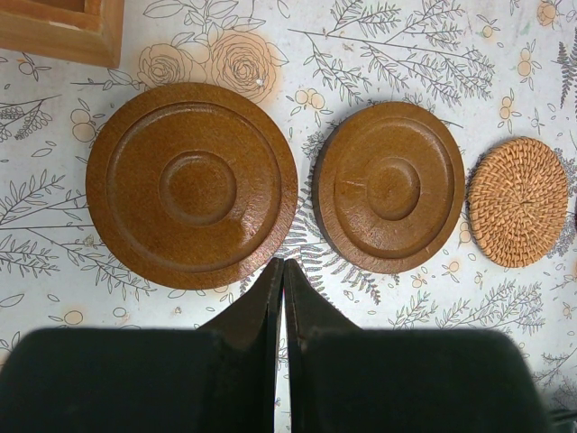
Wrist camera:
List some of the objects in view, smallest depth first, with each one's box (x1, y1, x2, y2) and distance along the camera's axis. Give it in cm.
1. wooden box: [0, 0, 124, 68]; 13.1 cm
2. round brown wooden plate: [87, 84, 298, 290]; 18.7 cm
3. round brown wooden plate: [312, 102, 464, 273]; 22.7 cm
4. round woven rattan coaster: [468, 138, 568, 267]; 26.3 cm

